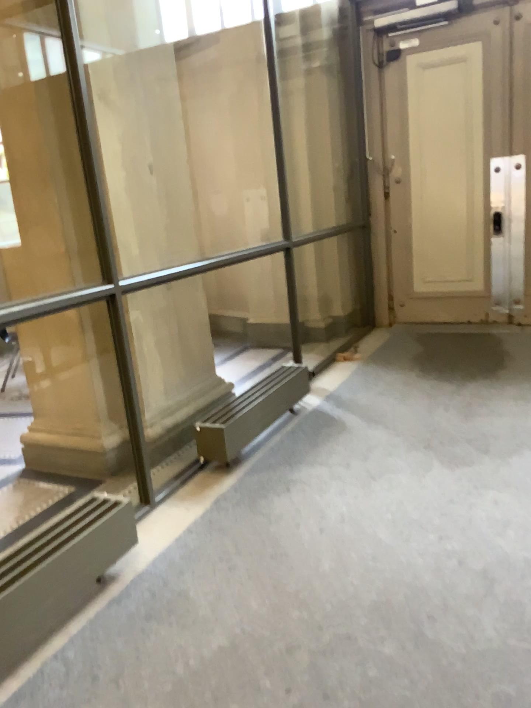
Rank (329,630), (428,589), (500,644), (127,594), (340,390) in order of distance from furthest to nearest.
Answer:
(340,390) > (127,594) > (428,589) > (329,630) > (500,644)

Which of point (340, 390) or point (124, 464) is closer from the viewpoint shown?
point (124, 464)

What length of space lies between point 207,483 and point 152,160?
6.43 feet

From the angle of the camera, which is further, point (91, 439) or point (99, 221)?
point (91, 439)

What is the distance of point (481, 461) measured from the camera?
3111 millimetres

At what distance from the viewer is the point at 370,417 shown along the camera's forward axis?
389 centimetres

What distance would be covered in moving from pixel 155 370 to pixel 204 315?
727 millimetres

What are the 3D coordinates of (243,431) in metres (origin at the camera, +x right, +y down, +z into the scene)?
(-0.13, 0.46, 3.38)

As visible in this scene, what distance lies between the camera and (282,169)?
14.1 ft

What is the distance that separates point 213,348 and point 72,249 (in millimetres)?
1774

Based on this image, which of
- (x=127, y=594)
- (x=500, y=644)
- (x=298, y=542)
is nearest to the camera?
(x=500, y=644)

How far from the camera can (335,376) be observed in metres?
4.84

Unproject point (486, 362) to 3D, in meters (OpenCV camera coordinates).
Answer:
(1.83, 0.09, 4.84)

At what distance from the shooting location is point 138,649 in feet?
6.59

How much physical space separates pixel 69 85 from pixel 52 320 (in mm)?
1280

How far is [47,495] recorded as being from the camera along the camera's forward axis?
11.1 feet

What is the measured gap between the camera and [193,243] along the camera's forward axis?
3.99 metres

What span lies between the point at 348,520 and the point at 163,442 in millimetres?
1393

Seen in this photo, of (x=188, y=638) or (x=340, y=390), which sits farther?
(x=340, y=390)

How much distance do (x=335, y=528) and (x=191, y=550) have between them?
64cm

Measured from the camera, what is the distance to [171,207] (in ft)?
12.3

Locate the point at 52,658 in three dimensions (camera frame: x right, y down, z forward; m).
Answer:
(-0.74, 1.06, 2.02)

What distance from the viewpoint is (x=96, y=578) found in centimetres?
234
